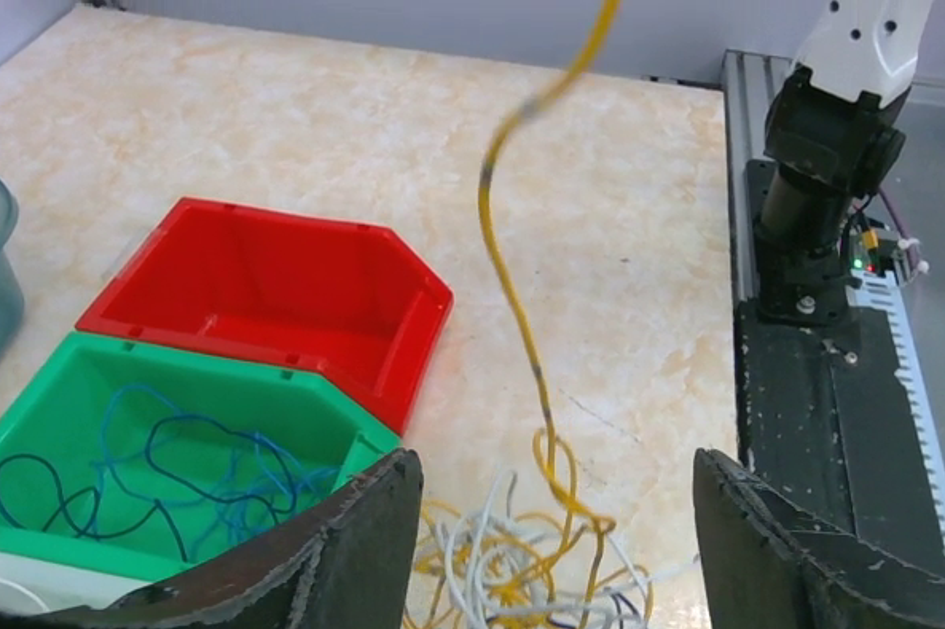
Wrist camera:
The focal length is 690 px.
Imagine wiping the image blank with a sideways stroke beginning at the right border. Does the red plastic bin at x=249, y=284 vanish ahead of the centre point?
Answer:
No.
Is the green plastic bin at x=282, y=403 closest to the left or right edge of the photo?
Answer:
Left.
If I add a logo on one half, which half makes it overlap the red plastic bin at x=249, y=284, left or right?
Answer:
Left.
